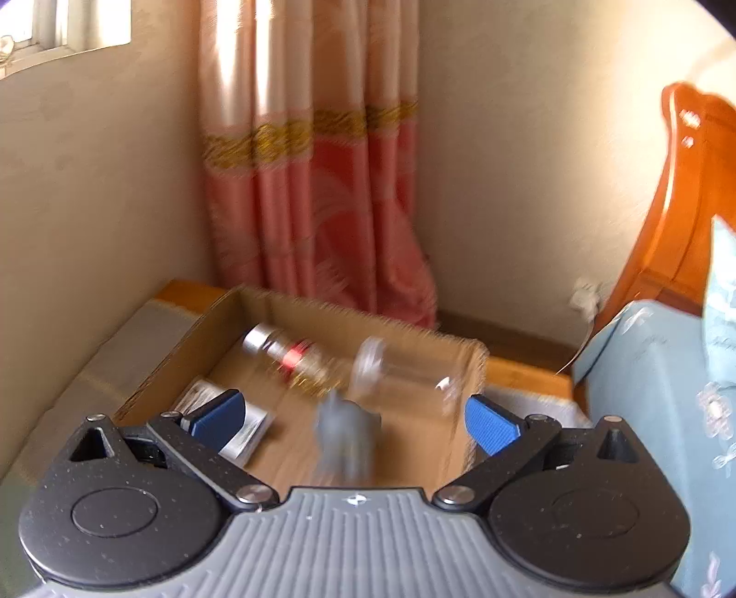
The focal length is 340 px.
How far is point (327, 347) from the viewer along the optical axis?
339mm

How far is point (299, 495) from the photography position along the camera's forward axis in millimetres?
57

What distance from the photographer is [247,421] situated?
10.45 inches

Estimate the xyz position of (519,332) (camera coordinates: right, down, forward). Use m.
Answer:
(0.575, 0.062, 1.125)

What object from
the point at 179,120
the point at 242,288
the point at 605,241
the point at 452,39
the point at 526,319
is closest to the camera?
the point at 242,288

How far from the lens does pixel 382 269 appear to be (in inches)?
30.14

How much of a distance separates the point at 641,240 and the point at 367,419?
2.875 feet

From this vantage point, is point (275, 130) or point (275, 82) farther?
point (275, 130)

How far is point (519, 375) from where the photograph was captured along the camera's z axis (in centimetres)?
35.2

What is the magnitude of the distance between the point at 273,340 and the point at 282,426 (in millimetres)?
79

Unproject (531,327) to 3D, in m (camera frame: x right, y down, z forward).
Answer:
(0.604, 0.043, 1.079)

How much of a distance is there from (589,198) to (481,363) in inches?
32.23

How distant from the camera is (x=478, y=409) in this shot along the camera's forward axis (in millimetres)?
115

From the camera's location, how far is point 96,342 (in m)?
0.347

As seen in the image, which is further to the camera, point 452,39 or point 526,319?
point 526,319

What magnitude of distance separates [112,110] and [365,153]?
0.412 meters

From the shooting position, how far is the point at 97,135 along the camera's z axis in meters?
0.264
